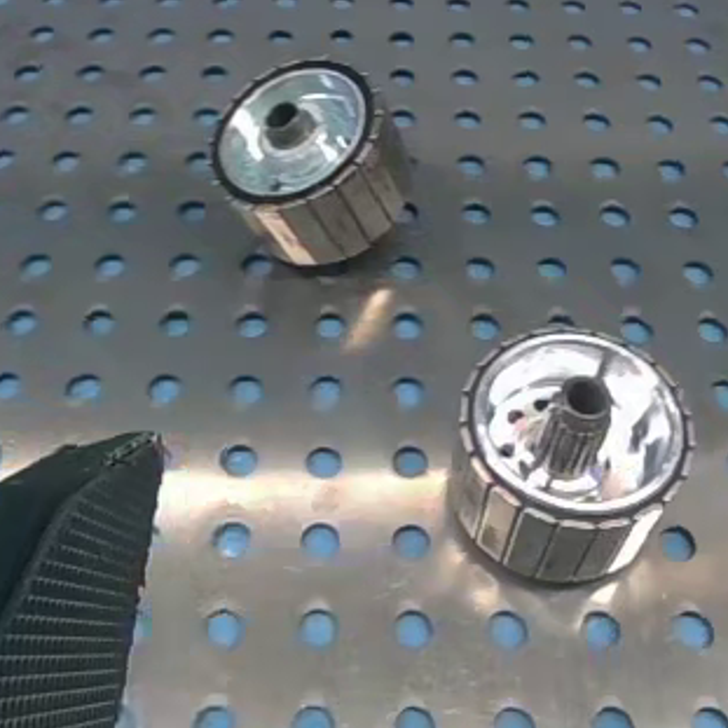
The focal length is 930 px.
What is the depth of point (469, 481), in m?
0.178
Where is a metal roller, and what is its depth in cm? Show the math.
Location: (312, 162)
Edges: (259, 77), (368, 247)
Span in pixels = sqrt((368 - 259)^2 + (247 - 77)^2) = 202 px
True span ≈ 4.8 cm
Distance from the camera = focal length * true span / span in pixels = 930 * 4.8 / 202 = 22.1 cm
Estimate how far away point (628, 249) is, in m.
0.234
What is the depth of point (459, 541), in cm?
18.8
